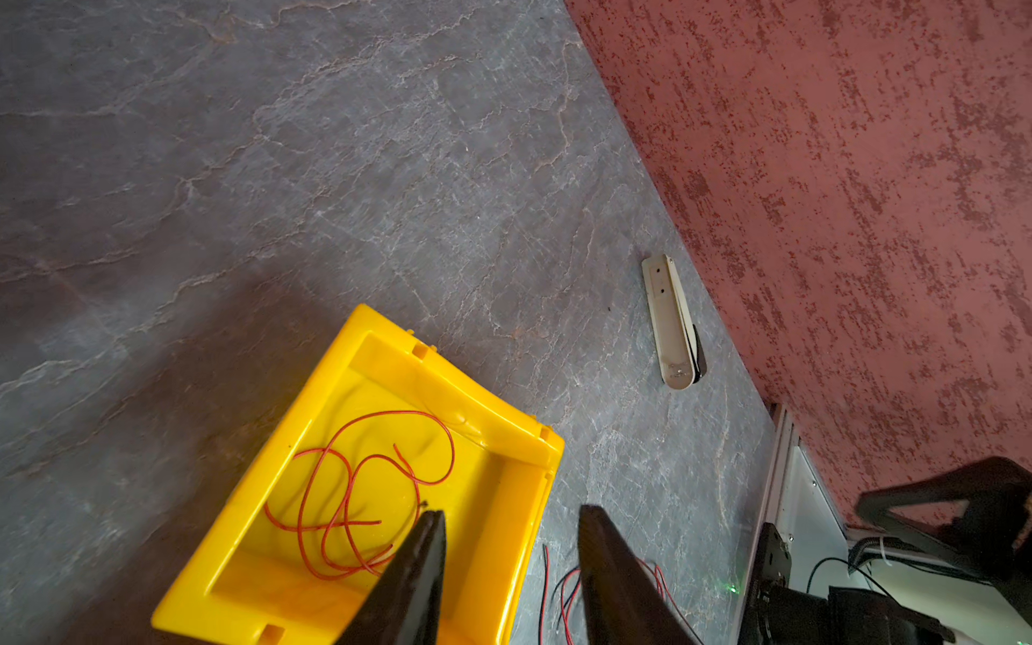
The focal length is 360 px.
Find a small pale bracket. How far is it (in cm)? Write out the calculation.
Location: (669, 323)
Opposite edges: (659, 255), (687, 387)
Apparent size = sqrt((687 - 659)^2 + (387 - 255)^2) = 135 px
Physical size: about 15.3 cm
Depth = focal length * physical size / apparent size = 360 * 15.3 / 135 = 40.8 cm
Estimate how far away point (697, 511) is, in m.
0.423
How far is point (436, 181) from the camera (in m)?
0.304
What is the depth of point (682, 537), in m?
0.396
